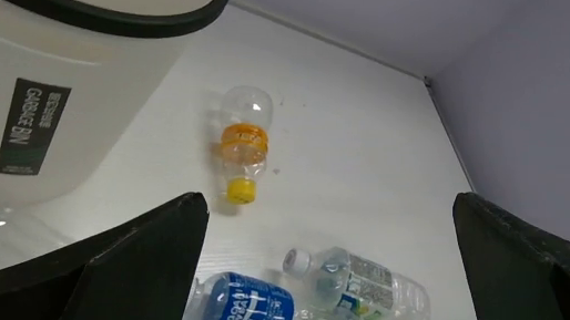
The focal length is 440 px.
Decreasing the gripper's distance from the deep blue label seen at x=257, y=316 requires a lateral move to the left.
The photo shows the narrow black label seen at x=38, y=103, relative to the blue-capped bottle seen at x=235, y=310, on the left.
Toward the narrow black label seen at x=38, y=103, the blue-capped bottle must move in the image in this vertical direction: up.
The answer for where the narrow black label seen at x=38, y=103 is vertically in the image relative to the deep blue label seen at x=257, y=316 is up.
